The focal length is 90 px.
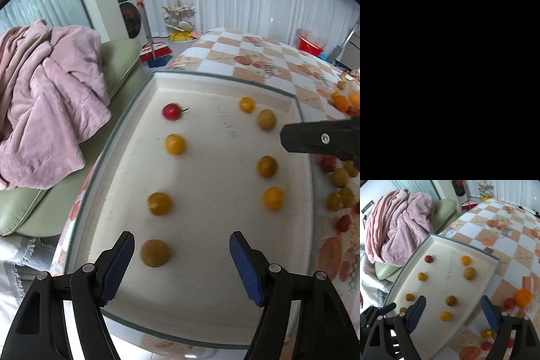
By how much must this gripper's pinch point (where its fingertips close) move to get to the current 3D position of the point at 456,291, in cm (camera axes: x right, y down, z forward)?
(0.7, 0.4, 5.3)

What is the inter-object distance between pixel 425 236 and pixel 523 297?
0.543m

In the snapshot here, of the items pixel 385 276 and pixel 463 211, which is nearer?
pixel 385 276

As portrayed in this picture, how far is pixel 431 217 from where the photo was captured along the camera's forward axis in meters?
0.569

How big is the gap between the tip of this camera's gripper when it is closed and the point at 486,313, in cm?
5.7

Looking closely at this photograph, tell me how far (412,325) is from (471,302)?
0.419 feet

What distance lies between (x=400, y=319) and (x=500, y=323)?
0.310ft

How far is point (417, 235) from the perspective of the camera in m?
0.484

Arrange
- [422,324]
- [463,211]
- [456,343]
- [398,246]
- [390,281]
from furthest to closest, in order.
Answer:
[463,211], [390,281], [398,246], [422,324], [456,343]

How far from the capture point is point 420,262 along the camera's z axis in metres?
0.251

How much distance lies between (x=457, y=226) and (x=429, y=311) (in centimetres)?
28.1

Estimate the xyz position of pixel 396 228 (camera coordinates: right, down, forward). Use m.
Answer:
(-0.372, -0.291, 0.454)

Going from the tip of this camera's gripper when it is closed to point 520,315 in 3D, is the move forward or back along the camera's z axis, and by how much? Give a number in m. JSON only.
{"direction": "back", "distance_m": 0.022}

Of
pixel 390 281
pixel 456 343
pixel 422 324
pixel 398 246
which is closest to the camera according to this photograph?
pixel 456 343

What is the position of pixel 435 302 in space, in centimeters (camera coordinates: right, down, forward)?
(-3.4, 7.3, 18.4)

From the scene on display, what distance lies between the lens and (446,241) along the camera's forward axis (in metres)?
0.223

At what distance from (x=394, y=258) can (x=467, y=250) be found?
50.3 cm

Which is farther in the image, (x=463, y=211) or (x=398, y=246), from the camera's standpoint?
(x=463, y=211)

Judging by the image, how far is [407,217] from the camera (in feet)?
1.360

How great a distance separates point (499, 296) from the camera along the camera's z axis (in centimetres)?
15.1

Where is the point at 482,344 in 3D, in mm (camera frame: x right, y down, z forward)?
(67, 153, 115)

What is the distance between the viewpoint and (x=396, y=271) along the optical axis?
24.07 inches

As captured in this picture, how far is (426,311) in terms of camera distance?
0.181 meters

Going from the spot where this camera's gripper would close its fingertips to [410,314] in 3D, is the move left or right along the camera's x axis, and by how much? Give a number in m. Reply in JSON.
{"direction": "left", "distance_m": 0.045}

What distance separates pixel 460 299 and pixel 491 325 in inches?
4.26

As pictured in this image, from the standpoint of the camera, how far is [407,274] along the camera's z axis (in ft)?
0.795
